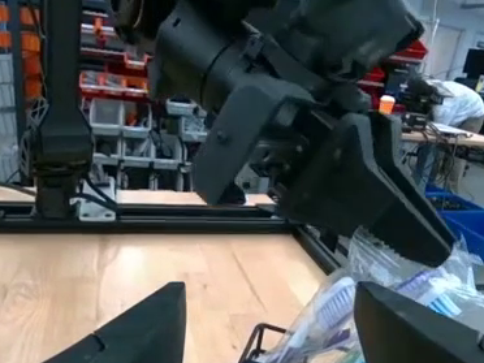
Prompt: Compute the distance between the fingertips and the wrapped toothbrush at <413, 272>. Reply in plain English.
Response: 11.8 centimeters in a straight line.

